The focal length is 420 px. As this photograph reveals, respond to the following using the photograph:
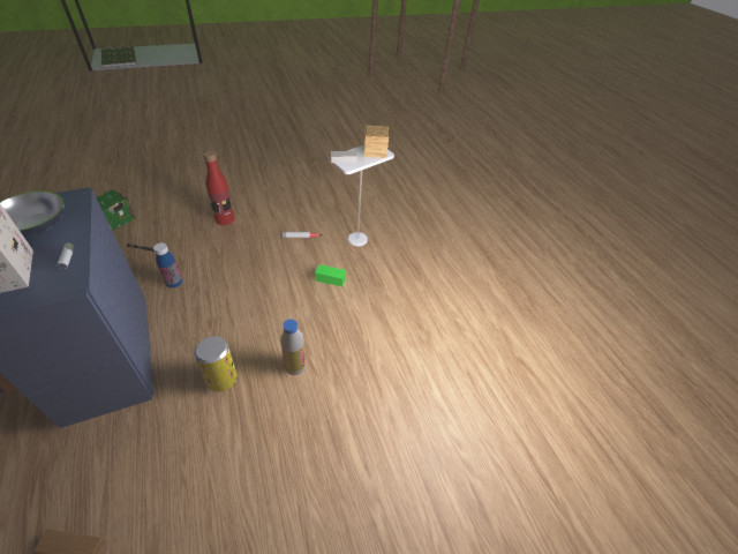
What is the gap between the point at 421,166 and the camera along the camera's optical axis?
1.624 m

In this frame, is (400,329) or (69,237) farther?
(400,329)

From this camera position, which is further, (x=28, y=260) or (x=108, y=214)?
(x=108, y=214)

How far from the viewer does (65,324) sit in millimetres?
689

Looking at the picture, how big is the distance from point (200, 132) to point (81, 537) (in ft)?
4.724

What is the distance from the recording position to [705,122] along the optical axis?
2.050 meters

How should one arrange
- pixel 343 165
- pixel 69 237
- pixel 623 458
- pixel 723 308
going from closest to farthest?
pixel 69 237
pixel 623 458
pixel 343 165
pixel 723 308

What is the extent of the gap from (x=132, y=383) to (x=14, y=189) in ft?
3.275

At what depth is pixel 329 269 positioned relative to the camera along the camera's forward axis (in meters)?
1.167

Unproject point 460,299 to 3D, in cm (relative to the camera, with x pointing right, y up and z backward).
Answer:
(25.2, -6.2, -116.2)

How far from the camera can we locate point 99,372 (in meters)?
0.793

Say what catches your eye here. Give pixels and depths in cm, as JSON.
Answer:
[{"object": "can", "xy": [216, 362], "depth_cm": 85.3}, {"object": "bottle", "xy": [293, 347], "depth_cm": 89.3}]

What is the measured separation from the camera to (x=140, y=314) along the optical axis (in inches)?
38.92

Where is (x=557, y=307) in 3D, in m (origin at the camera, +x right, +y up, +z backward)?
(0.518, -0.084, -1.162)

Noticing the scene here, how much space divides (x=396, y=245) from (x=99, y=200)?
890 millimetres

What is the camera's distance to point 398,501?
0.799 metres

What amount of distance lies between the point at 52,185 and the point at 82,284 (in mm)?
991

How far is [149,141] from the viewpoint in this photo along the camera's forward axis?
1638mm
